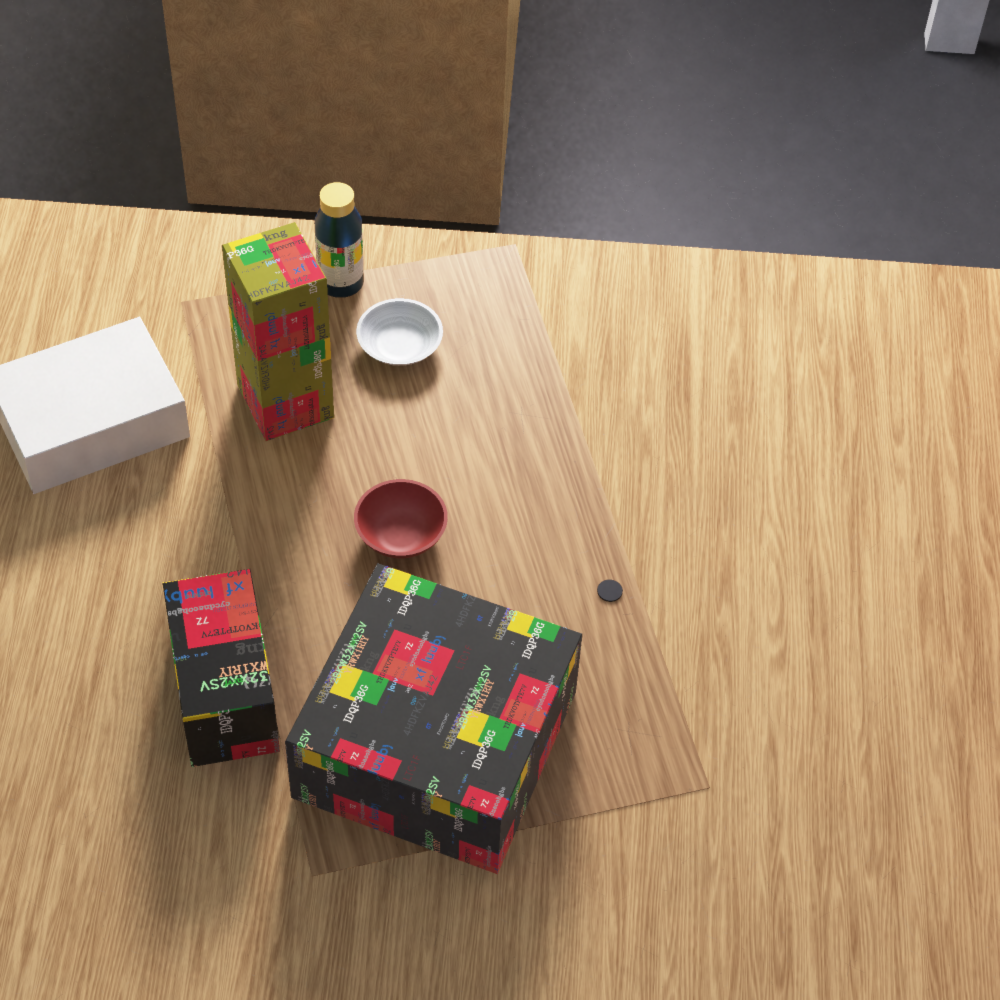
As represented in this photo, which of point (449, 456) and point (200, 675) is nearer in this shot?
point (200, 675)

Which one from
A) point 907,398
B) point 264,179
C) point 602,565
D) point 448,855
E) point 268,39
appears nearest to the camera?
point 448,855

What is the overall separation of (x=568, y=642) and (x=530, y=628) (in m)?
0.031

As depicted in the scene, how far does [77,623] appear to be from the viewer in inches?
67.28

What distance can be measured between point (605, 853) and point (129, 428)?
0.542 metres

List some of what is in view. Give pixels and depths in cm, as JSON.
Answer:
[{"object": "bowl", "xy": [400, 518], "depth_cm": 177.4}, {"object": "box", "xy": [434, 717], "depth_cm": 156.3}]

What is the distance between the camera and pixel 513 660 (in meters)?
1.595

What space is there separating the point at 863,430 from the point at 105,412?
65.7 centimetres

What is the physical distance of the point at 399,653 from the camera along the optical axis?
1595 millimetres

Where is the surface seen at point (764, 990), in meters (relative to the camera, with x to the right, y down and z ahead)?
(0.194, 0.359, 1.540)

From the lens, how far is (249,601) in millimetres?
1635

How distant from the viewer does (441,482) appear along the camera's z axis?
1.802m

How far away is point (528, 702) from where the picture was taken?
61.94 inches

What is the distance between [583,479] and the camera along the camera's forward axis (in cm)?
180.9

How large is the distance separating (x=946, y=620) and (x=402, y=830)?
1.606ft

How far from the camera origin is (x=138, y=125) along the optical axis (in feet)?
10.422

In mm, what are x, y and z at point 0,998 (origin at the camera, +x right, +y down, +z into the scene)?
(-361, 360, 1519)

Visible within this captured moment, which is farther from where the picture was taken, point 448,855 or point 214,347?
point 214,347
